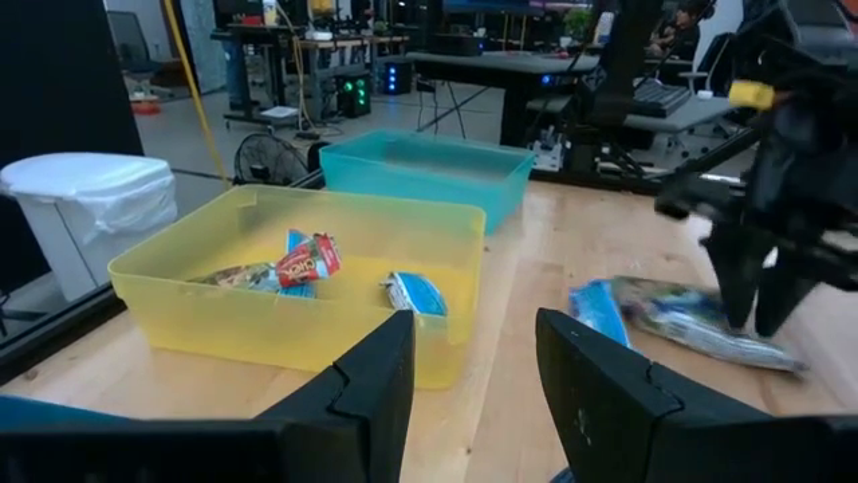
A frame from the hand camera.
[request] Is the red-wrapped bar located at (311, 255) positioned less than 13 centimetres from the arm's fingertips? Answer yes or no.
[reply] No.
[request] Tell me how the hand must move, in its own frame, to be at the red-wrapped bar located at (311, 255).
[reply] 11.2 centimetres to the left, 7.7 centimetres down, 24.3 centimetres forward.
